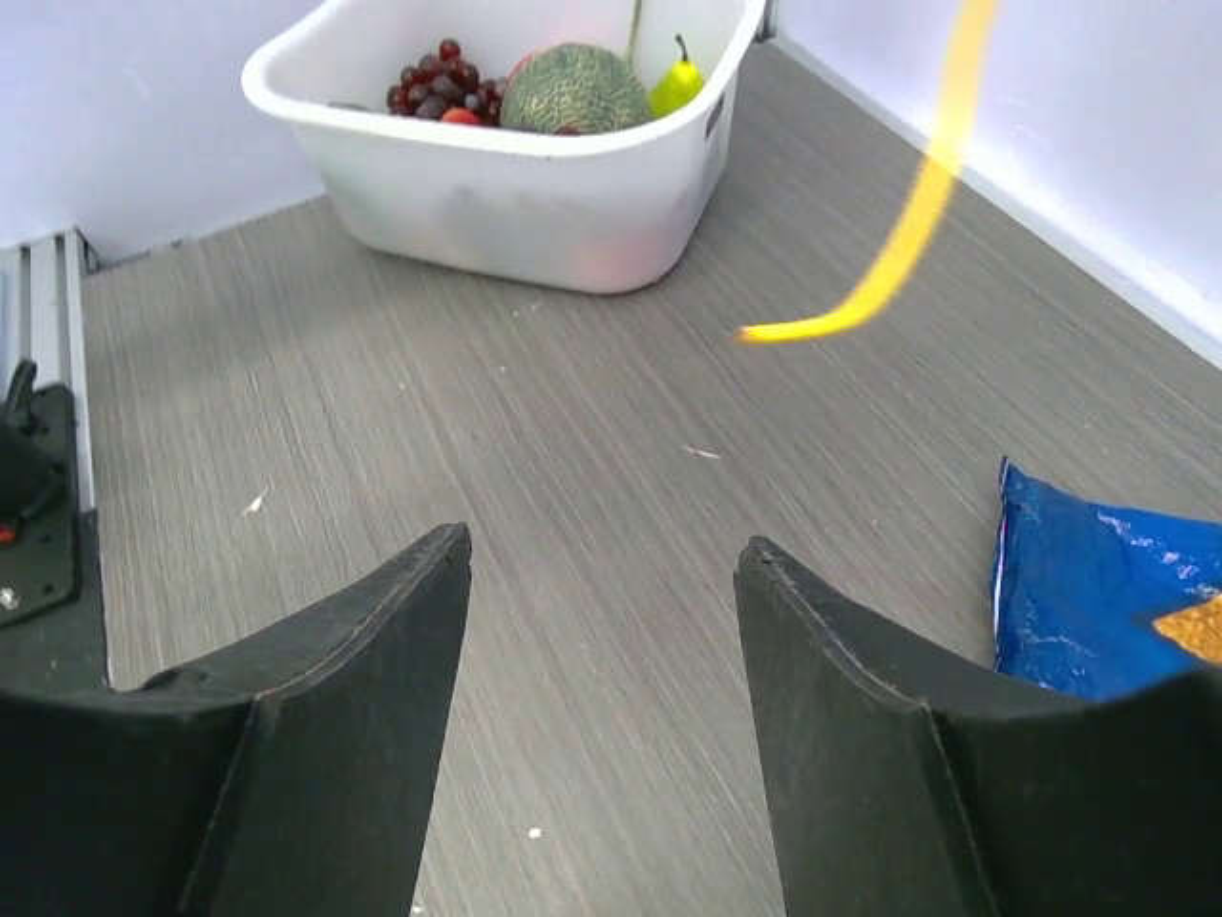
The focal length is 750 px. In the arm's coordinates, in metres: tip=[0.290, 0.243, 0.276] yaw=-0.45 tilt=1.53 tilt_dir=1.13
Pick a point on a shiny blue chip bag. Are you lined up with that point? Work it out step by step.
Shiny blue chip bag: at (1104, 612)
Spot straight below the gripper: (640, 825)
Offset right in the picture: about 0.234 m
Offset up in the picture: about 0.088 m
Picture right, in the arm's axes = (cos(yaw), sin(yaw)) = (cos(-0.45), sin(-0.45)) = (0.900, -0.435)
Picture up, in the arm's axes = (-sin(yaw), cos(yaw)) = (0.435, 0.900)
Move = offset right * picture right + offset up * picture up = 0.234 * (0.900, -0.435) + 0.088 * (0.435, 0.900) = (0.249, -0.023) m
Goal = tip + move = (0.290, 0.243) + (0.249, -0.023) = (0.539, 0.220) m
Length of the move = sqrt(0.249^2 + (-0.023)^2) = 0.250 m
Lined up (within 0.02 m)? 0.250 >= 0.02, so no
